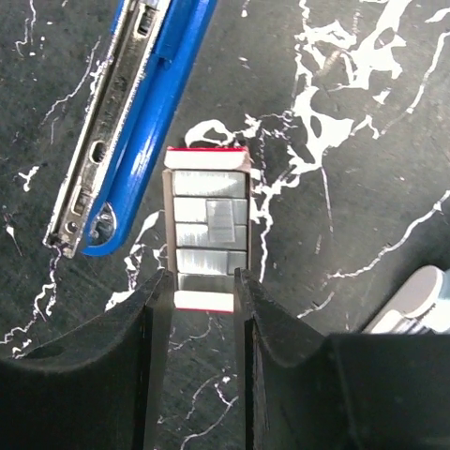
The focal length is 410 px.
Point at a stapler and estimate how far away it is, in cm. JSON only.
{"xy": [158, 28], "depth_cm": 14.9}
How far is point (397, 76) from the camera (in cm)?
16.6
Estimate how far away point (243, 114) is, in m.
0.182
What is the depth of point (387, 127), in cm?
17.3
